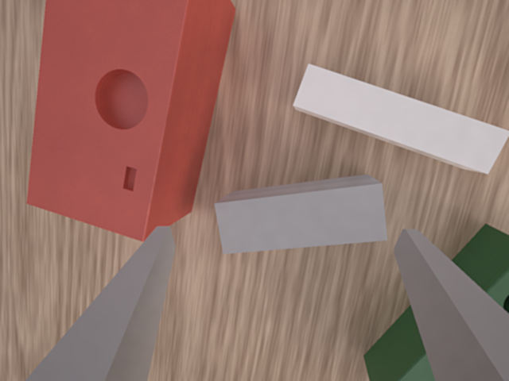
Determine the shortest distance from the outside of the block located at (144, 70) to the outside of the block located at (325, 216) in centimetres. 2.1 centimeters
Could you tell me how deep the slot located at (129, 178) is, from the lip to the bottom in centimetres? 0.3 centimeters
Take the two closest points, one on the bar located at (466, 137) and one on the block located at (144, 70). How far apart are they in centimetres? 4.5 centimeters
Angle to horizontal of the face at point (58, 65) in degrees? 0°
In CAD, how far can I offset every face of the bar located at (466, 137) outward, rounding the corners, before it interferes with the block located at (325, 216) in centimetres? 1.9 centimeters
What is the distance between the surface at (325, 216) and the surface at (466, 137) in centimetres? 6.9 centimeters
